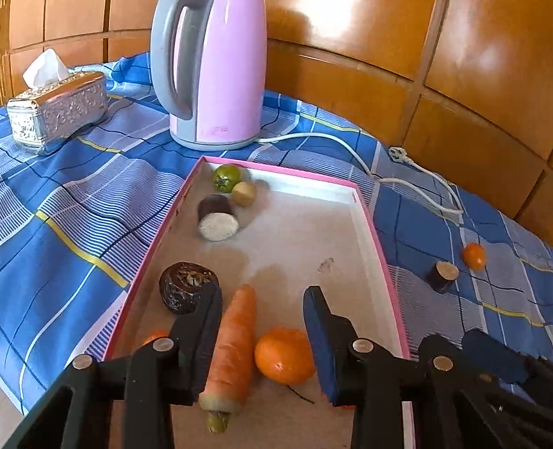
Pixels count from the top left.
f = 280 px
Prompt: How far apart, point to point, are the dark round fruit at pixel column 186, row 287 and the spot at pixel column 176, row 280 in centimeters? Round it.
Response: About 1 cm

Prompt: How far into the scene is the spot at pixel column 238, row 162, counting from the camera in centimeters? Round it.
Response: About 31 cm

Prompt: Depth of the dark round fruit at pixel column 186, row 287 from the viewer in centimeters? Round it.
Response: About 18 cm

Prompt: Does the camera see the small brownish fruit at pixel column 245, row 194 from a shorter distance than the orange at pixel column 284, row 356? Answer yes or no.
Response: No

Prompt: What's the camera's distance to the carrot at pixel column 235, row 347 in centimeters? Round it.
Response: About 15 cm

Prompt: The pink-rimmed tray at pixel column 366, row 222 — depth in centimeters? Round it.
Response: About 27 cm

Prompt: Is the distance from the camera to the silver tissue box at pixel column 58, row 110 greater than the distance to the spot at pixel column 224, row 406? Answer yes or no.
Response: Yes

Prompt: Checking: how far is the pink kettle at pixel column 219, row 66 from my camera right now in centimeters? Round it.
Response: About 30 cm

